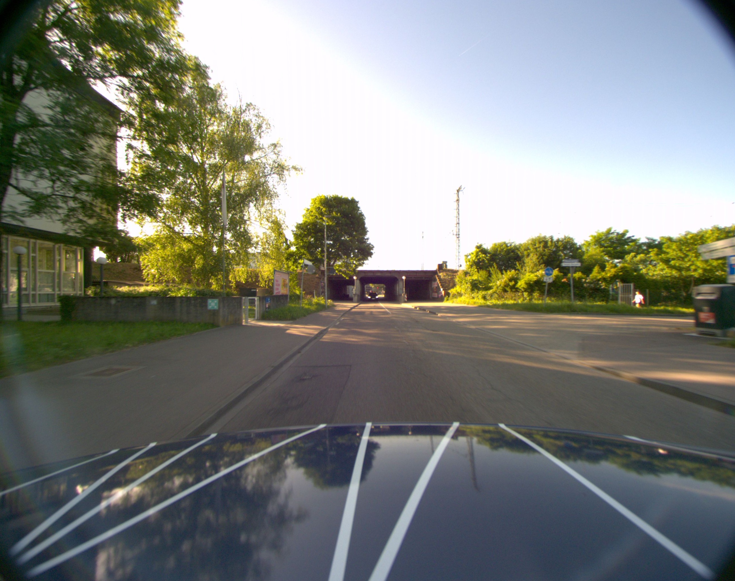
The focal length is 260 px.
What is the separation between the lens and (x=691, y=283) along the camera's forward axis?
20838 mm

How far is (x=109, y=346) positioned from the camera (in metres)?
6.27

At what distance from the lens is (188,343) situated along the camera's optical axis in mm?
7858

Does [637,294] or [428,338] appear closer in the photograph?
[428,338]

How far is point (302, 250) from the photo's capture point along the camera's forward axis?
1062 inches

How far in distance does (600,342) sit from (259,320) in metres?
14.6

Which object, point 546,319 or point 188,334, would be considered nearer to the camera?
point 188,334

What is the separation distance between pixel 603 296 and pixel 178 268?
35880 mm

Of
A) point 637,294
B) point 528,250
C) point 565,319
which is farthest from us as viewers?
point 528,250

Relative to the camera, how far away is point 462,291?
35025 mm

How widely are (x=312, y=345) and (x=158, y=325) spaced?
660 cm

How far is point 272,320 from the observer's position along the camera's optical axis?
1425 centimetres

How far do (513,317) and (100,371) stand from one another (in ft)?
57.5

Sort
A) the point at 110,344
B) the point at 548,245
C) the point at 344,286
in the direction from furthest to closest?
the point at 344,286 > the point at 548,245 > the point at 110,344

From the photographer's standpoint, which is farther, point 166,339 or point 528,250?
point 528,250

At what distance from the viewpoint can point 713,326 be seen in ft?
24.2

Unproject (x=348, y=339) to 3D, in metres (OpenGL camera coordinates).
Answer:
(-0.72, -1.66, -9.26)

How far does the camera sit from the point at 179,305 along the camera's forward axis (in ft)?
33.4

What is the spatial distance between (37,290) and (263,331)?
1699 cm

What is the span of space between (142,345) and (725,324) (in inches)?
641

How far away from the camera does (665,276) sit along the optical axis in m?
22.6

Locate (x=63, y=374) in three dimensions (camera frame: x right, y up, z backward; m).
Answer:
(-5.84, -1.55, -4.92)

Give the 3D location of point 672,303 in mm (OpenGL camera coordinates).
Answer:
(25049, -827, -21324)
